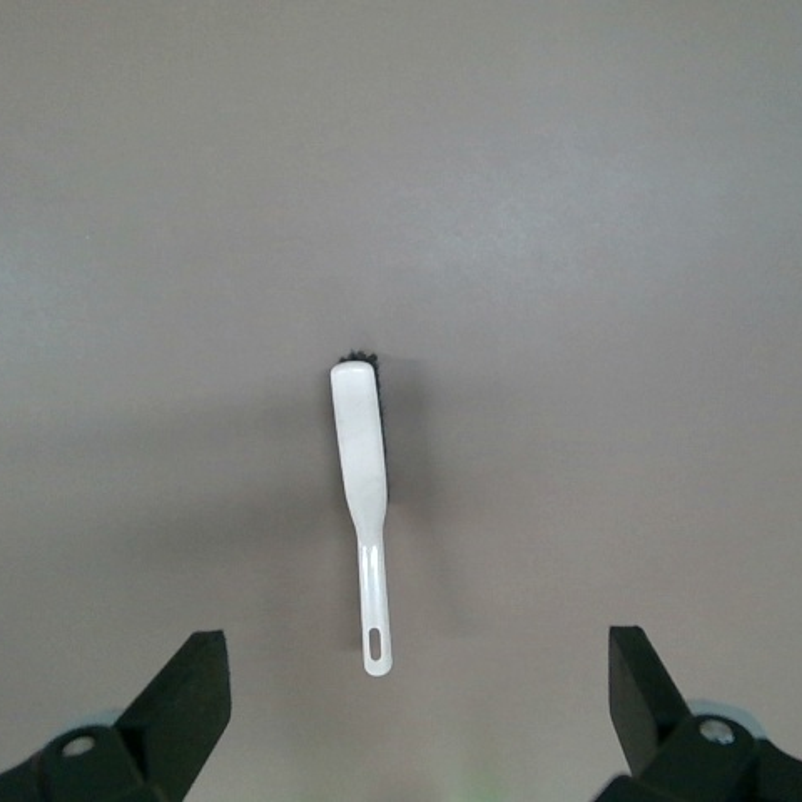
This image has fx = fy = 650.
(1) Are my fingertips within 30 cm of the narrow handle near (x=370, y=555)?
A) No
B) Yes
Solution: A
